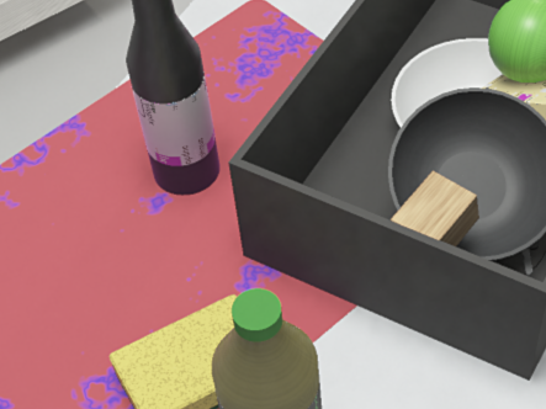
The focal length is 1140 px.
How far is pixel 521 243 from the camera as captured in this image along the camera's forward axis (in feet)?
2.941

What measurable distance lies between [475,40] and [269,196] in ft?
0.961

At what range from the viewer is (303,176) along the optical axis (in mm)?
1001

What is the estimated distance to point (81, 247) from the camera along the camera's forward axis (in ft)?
3.222

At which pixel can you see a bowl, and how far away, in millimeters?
(486, 163), 947 millimeters

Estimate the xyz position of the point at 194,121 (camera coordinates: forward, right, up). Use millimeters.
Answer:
(946, -65, 68)

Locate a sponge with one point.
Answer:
(174, 370)

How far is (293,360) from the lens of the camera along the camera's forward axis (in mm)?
702

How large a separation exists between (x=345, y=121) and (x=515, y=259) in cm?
21.1

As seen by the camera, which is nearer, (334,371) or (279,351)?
(279,351)

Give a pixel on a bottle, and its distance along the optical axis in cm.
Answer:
(168,83), 90.3 cm

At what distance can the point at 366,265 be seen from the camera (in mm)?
872

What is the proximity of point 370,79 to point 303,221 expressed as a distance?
23.5 cm

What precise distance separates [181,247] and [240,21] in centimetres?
28.1

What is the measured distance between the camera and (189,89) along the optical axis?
918 mm

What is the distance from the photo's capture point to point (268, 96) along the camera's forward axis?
1079mm

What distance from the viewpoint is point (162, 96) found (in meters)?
0.914

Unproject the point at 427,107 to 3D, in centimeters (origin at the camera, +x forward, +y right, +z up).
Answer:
(92.2, 12.4, 7.8)
